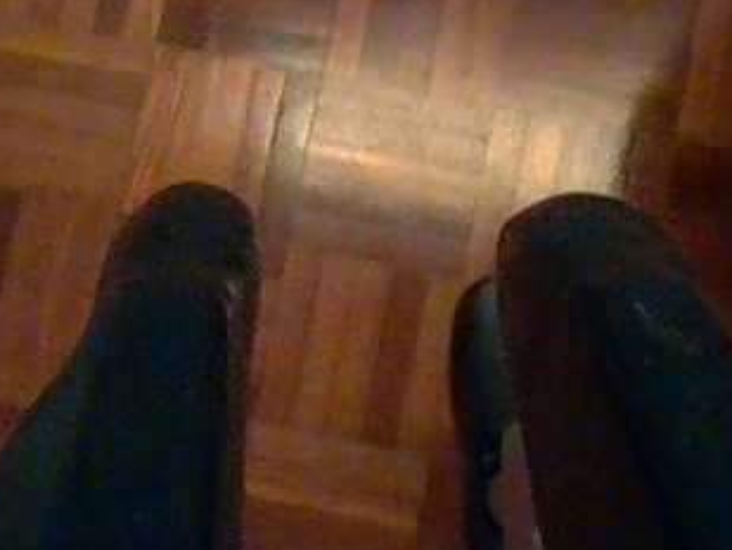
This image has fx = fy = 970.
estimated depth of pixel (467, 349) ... 24.9 inches.
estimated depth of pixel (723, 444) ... 2.6 inches.
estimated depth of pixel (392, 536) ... 25.5 inches.
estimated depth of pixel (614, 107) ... 25.4 inches.
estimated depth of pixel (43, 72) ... 25.7 inches.
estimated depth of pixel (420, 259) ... 25.5 inches.
